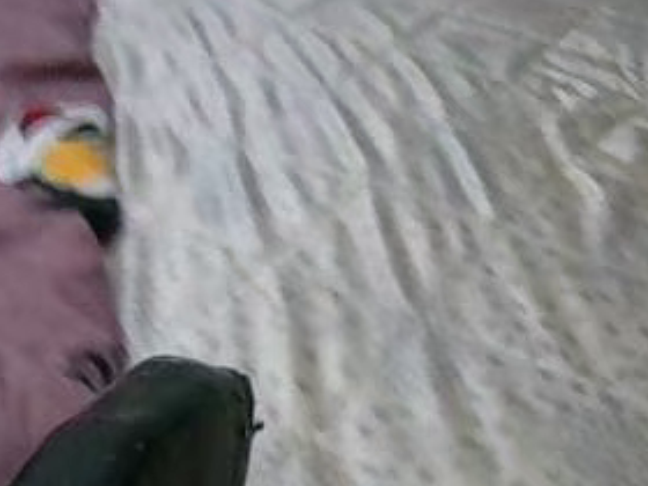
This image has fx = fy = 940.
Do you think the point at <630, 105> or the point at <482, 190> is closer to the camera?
The point at <482, 190>.
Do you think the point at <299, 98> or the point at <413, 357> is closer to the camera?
The point at <413, 357>.
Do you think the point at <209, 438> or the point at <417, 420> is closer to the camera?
The point at <209, 438>.
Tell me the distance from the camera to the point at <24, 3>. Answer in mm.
About 753 millimeters.
